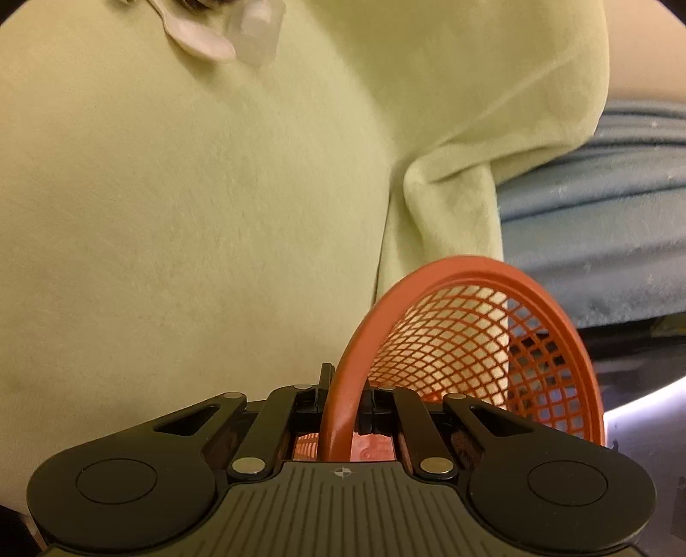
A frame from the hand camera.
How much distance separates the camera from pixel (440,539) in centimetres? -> About 3.7 centimetres from the camera.
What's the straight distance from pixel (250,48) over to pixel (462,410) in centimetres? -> About 31.7 centimetres.
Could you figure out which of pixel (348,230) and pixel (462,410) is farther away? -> The farther one is pixel (348,230).
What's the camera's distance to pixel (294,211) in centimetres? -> Roughly 27.5 centimetres from the viewpoint.
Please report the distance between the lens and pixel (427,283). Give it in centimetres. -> Roughly 11.2 centimetres.
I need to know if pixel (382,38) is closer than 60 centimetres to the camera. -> Yes.
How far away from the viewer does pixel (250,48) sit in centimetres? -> 22.0 centimetres or so.
